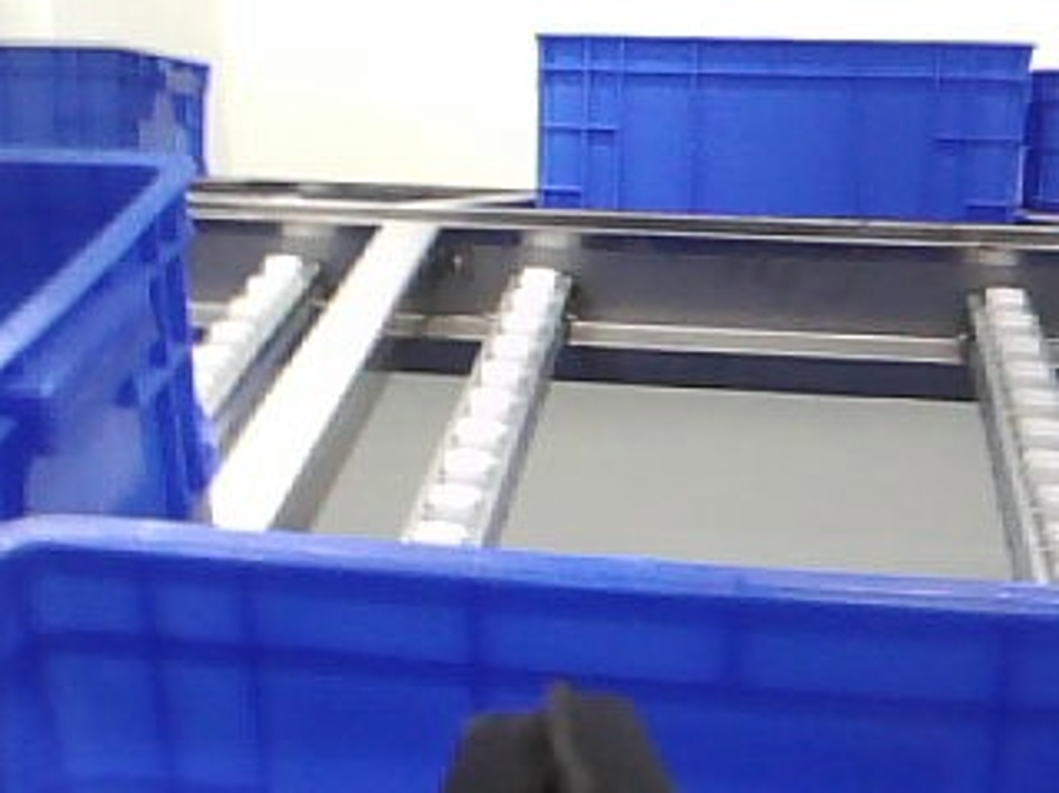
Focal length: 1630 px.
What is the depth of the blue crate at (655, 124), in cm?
144.6
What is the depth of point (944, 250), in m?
1.08
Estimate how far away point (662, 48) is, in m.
1.47
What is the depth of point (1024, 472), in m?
0.84
